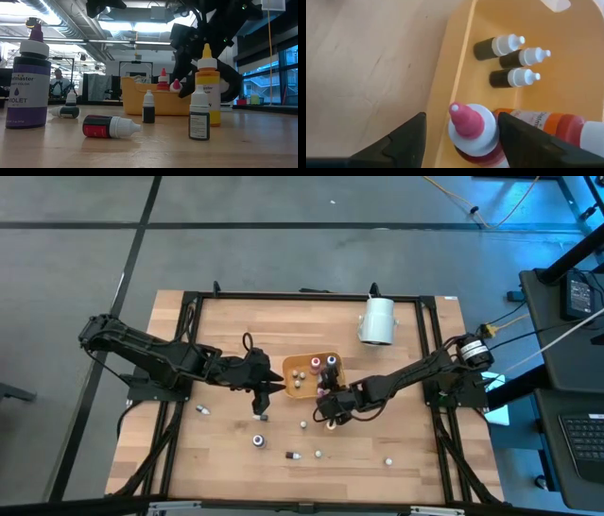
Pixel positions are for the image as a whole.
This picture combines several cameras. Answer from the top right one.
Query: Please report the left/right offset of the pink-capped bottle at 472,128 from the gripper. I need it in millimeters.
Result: 4 millimeters to the right.
